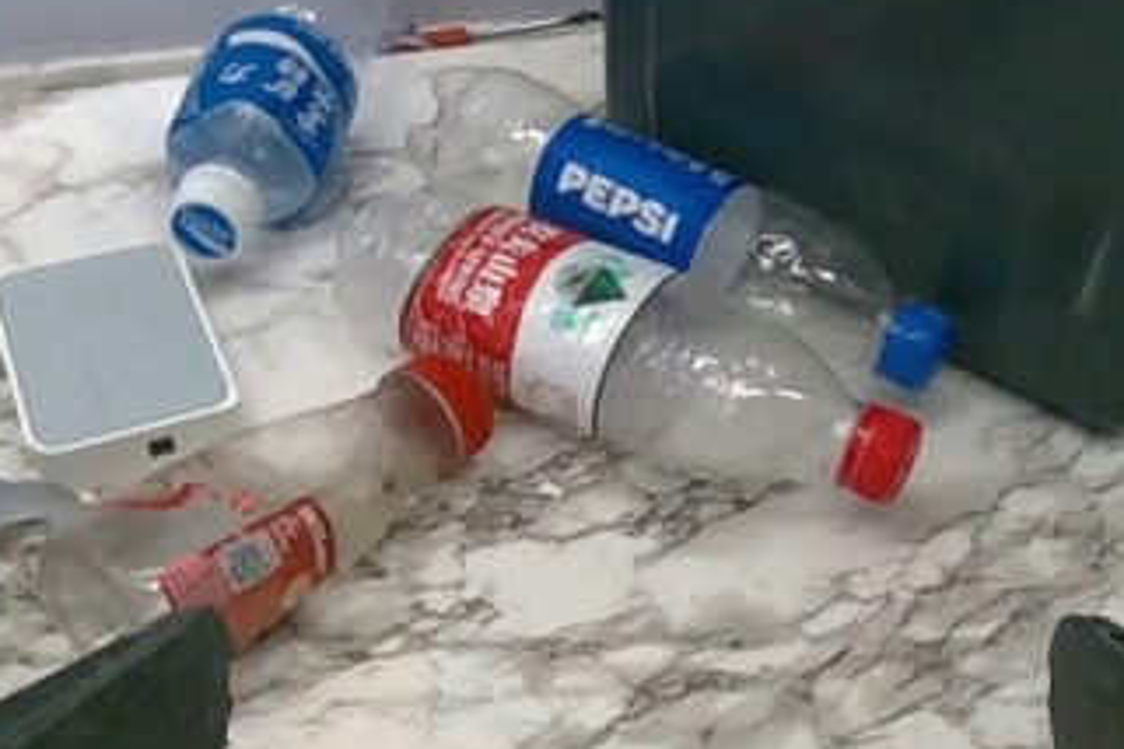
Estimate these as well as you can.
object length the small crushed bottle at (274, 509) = 149 mm
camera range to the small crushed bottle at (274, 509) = 402 mm
